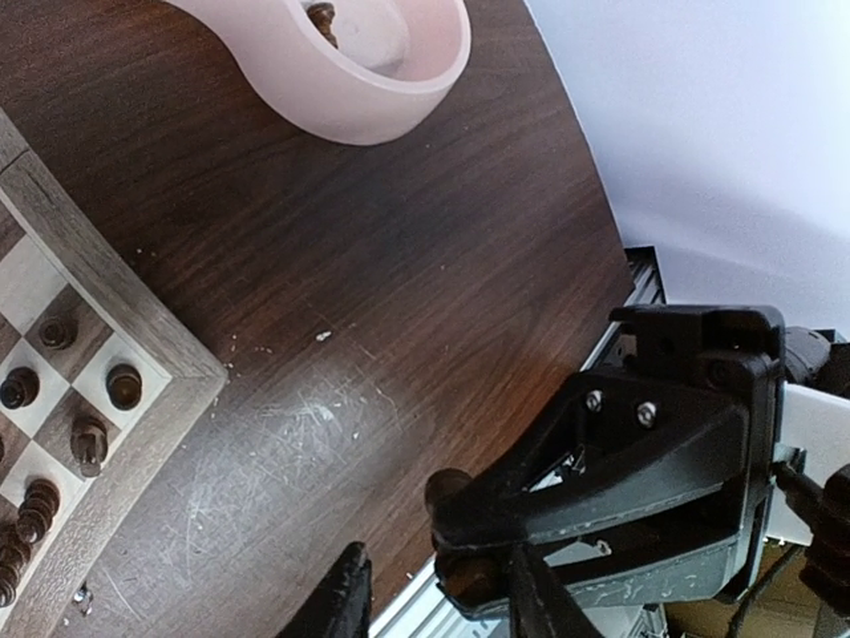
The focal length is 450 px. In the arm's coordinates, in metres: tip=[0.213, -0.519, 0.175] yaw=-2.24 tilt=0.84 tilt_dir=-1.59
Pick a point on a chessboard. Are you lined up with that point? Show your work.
Chessboard: at (108, 382)
Spot straight below the gripper: (442, 564)
Offset right in the image ≈ -0.067 m
Offset up in the image ≈ 0.033 m
Image right, in the arm's axes = (cos(yaw), sin(yaw)) = (cos(-2.24), sin(-2.24)) = (-0.620, -0.784)
Image up, in the arm's axes = (-sin(yaw), cos(yaw)) = (0.784, -0.620)
Move = offset right * image right + offset up * image up = -0.067 * (-0.620, -0.784) + 0.033 * (0.784, -0.620) = (0.067, 0.032) m
Goal = tip + move = (0.213, -0.519) + (0.067, 0.032) = (0.280, -0.487) m
Distance to move = sqrt(0.067^2 + 0.032^2) = 0.074 m
Lined up (within 0.02 m)? 0.074 >= 0.02, so no
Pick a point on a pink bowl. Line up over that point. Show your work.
Pink bowl: at (361, 93)
Spot straight below the gripper: (442, 564)
Offset right in the image ≈ 0.041 m (measured in the arm's xy plane; from this camera angle, the point appears left of the landing spot)
Offset up in the image ≈ 0.185 m
Image right, in the arm's axes = (cos(yaw), sin(yaw)) = (cos(-2.24), sin(-2.24)) = (-0.620, -0.784)
Image up, in the arm's axes = (-sin(yaw), cos(yaw)) = (0.784, -0.620)
Move = offset right * image right + offset up * image up = 0.041 * (-0.620, -0.784) + 0.185 * (0.784, -0.620) = (0.120, -0.147) m
Goal = tip + move = (0.213, -0.519) + (0.120, -0.147) = (0.333, -0.666) m
Distance to move = sqrt(0.120^2 + (-0.147)^2) = 0.190 m
Lined up to begin with (within 0.02 m)? 0.190 >= 0.02, so no
